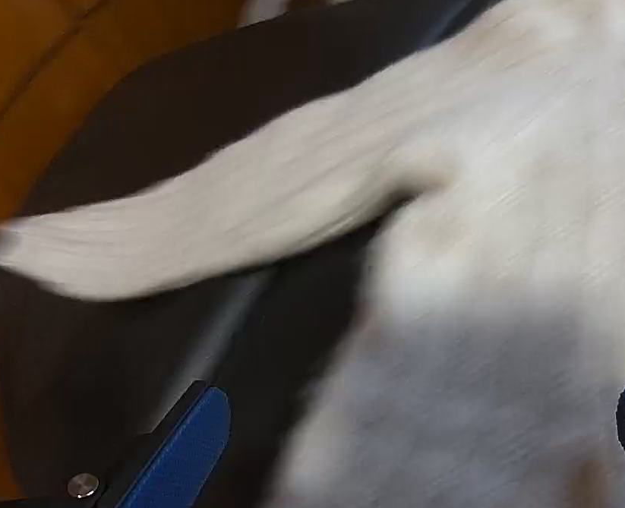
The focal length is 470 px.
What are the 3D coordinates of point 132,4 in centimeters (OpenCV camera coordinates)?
(-49.3, -61.4, 100.6)

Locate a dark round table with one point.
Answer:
(140, 108)

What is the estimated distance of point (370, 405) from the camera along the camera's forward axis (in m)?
0.150

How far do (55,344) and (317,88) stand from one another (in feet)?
0.989

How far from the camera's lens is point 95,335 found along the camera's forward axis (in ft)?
1.027

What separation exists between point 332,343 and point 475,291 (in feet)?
0.219

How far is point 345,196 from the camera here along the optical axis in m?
0.216

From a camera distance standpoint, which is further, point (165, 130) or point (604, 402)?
point (165, 130)

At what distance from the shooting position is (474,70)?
21.6 cm

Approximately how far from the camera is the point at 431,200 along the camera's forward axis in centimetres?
18.4

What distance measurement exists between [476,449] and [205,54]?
622mm

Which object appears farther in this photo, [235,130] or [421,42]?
[235,130]

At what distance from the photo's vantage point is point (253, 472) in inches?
6.92

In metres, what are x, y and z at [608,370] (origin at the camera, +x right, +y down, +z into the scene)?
(0.083, 0.034, 0.111)

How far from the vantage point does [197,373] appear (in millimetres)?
227

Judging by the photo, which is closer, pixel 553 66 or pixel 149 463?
pixel 149 463

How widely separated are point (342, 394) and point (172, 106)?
0.474 meters

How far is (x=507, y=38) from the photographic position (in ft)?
0.705
